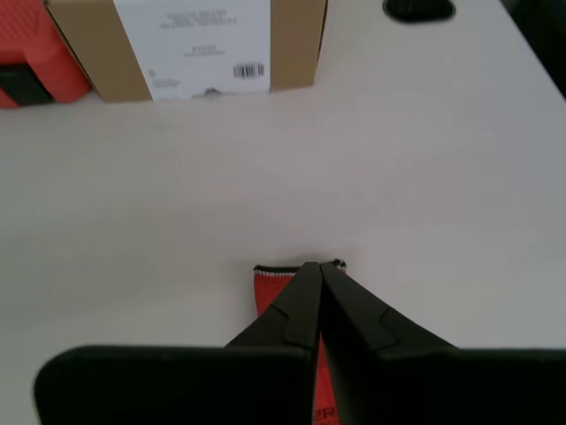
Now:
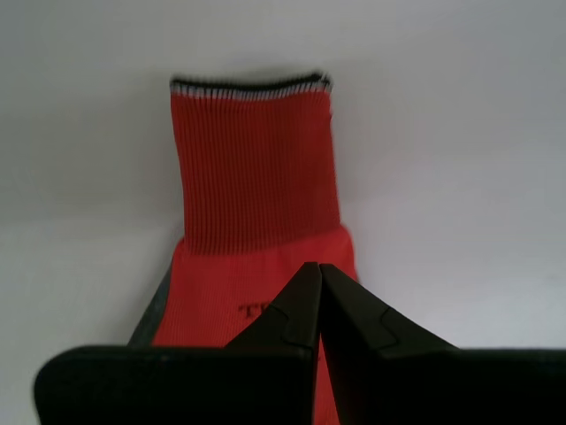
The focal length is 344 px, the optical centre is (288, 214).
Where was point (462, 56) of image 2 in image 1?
[426, 240]
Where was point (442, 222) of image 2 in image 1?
hidden
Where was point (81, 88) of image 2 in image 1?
[198, 267]
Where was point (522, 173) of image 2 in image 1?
[482, 313]
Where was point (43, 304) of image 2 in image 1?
hidden
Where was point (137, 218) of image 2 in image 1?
hidden
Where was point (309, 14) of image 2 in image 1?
[331, 221]
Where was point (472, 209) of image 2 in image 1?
[452, 340]
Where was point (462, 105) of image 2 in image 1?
[431, 270]
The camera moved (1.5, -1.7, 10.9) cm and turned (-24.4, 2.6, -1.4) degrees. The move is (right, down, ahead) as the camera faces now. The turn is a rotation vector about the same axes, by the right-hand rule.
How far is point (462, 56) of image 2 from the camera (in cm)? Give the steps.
In image 1: (426, 240)
Lens distortion: small
Without the rotation = (426, 240) rotated by (24.4, -2.6, 1.4) degrees = (417, 93)
Shift in x = 417 - 462 = -45 px
Pixels from centre = 417 - 288 = 129 px
Depth = (focal length × move right - pixels from centre × move ahead) / shift = (344 × 1.5 - 129 × 10.9) / (-45) = (516 - 1406.1) / (-45) = -890.1 / (-45) = 19.8 cm
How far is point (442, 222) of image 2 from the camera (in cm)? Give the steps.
In image 1: hidden, so can't triangulate
Depth by eye ≈ 19.7 cm
